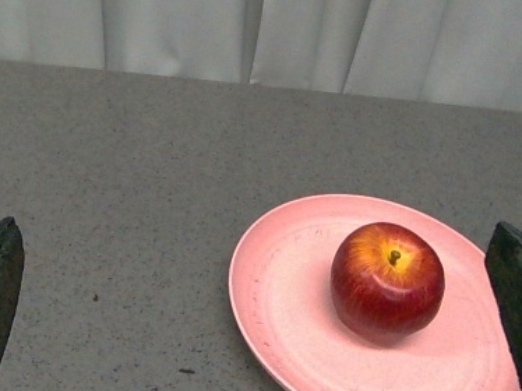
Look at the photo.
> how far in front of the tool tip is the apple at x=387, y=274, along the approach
Around 20.7 cm
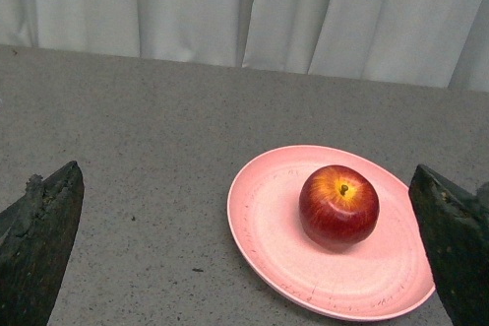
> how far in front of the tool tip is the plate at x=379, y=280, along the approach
Around 16.7 cm
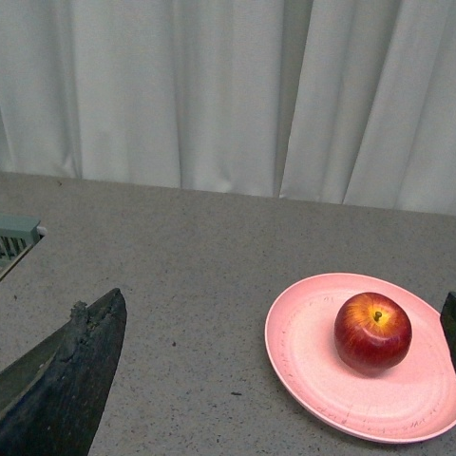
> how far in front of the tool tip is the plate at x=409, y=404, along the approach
Around 16.5 cm
